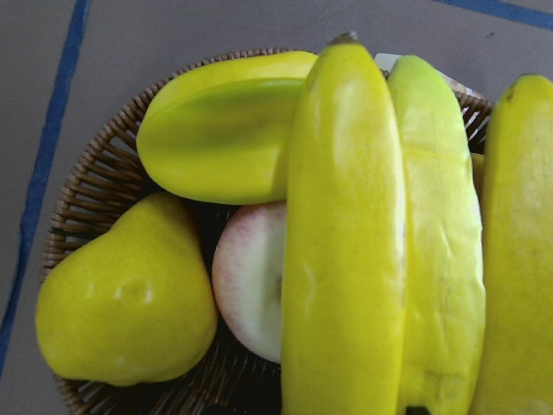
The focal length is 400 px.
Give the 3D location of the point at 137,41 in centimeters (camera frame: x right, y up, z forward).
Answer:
(-8.2, 9.7, 23.5)

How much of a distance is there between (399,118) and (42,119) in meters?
0.203

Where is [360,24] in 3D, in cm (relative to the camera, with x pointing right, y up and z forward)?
(5.0, 11.0, 24.1)

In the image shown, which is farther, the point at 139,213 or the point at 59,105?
the point at 59,105

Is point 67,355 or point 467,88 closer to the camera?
point 67,355

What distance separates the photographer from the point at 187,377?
8.45 inches

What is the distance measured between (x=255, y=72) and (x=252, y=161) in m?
0.035

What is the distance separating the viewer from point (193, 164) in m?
0.162

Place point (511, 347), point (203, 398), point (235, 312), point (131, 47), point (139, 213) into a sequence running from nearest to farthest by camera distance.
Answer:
point (511, 347), point (235, 312), point (139, 213), point (203, 398), point (131, 47)

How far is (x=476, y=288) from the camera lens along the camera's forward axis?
13.1cm

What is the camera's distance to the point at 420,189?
131 millimetres

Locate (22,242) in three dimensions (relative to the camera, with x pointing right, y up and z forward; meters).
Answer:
(-0.147, -0.021, 0.230)

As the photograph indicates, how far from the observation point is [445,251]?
5.10 inches

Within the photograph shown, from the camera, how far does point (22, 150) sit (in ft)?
0.758

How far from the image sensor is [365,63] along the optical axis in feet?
0.425

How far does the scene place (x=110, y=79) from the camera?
23.4 centimetres

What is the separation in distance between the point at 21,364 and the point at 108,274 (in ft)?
0.416

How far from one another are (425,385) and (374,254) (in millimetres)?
48

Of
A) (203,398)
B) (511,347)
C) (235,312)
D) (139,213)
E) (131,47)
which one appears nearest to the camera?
(511,347)

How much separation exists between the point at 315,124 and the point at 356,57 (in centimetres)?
2.7

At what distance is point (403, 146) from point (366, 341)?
6.3 cm

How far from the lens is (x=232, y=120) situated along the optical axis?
156 mm
